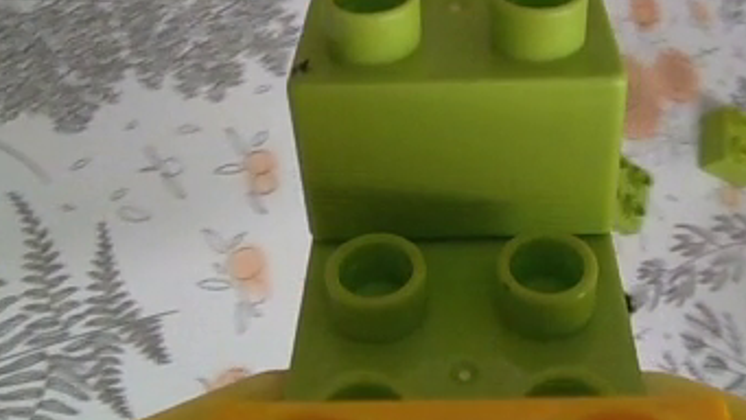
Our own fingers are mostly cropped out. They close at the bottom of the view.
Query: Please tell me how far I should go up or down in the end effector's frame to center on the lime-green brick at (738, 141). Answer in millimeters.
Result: For the arm to point straight at the lime-green brick at (738, 141), its up/down shift in the gripper's own frame is 132 mm down.
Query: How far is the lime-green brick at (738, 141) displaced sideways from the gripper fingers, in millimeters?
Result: 142 mm right to line up with the lime-green brick at (738, 141).
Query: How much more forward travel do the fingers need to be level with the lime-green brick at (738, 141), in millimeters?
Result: The lime-green brick at (738, 141): 309 mm.
